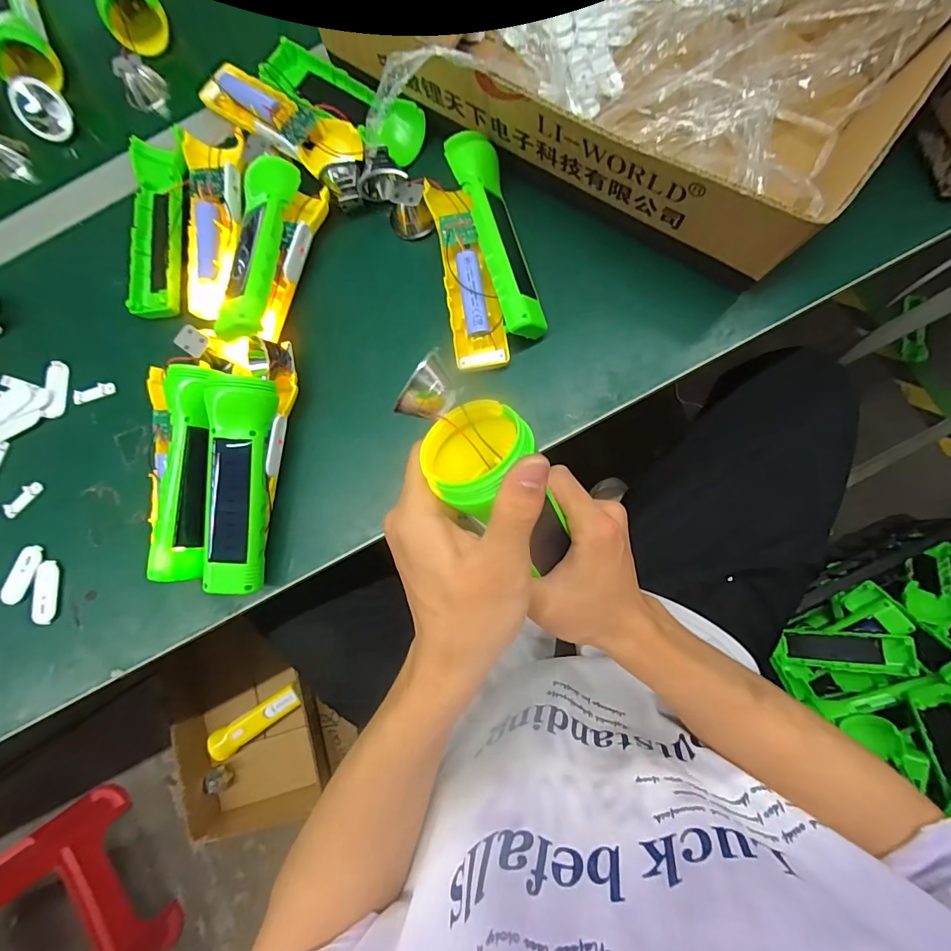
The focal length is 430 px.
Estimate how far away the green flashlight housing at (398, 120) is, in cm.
38.2
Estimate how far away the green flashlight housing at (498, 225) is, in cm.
34.6
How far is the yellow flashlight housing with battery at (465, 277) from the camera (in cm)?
35.0
